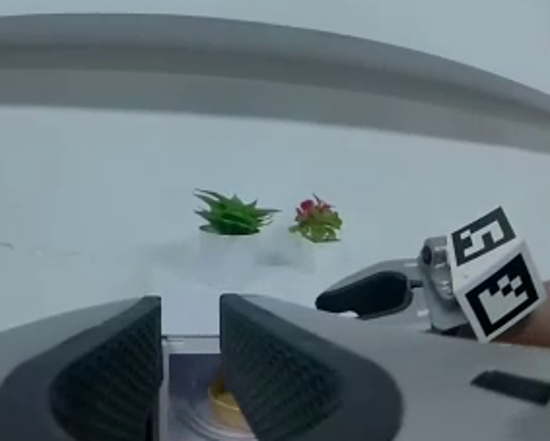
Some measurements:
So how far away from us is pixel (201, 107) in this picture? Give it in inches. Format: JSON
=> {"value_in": 24.1}
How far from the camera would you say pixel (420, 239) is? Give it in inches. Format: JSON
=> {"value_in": 33.5}
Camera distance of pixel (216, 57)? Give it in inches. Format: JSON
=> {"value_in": 23.9}
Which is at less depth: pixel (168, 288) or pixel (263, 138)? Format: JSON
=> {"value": "pixel (168, 288)"}
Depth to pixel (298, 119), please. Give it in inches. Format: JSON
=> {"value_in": 27.2}
